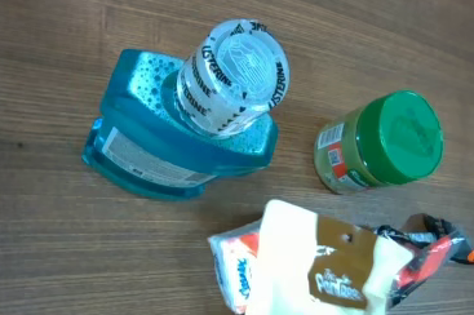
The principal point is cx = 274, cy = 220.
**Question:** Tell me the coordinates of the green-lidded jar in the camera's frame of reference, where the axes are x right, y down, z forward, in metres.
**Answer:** (0.074, -0.050, 0.289)

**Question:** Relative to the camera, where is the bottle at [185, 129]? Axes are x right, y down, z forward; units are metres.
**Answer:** (-0.034, -0.035, 0.161)

